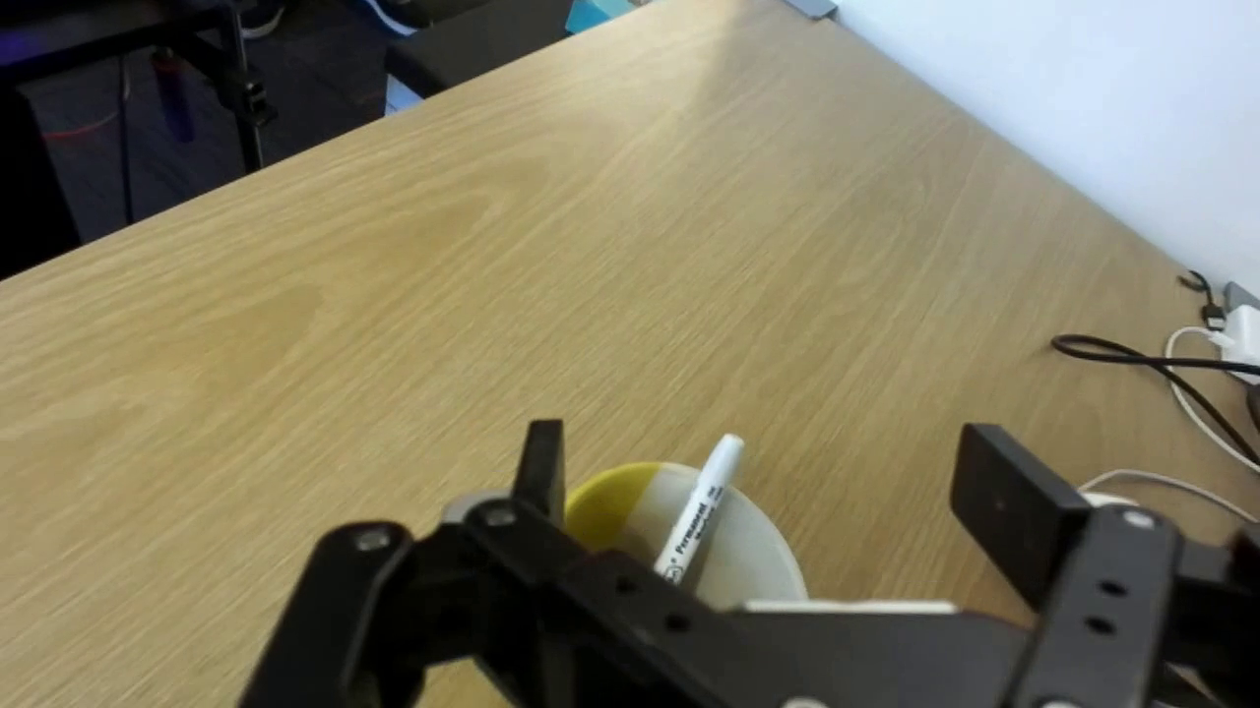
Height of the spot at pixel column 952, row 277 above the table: 0 mm
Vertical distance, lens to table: 324 mm
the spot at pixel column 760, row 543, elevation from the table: 103 mm
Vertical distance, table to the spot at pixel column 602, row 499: 91 mm
